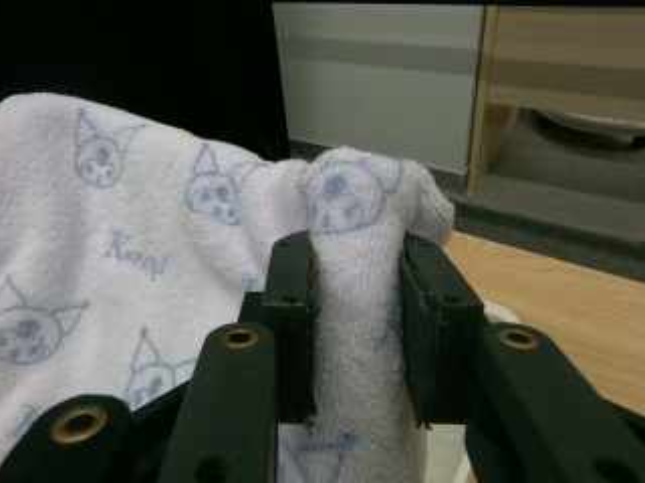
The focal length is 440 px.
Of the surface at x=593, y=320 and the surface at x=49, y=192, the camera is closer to the surface at x=49, y=192.
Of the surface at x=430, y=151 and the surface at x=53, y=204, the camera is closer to the surface at x=53, y=204.
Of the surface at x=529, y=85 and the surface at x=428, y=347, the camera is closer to the surface at x=428, y=347.
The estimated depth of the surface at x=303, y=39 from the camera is 54.9 inches.
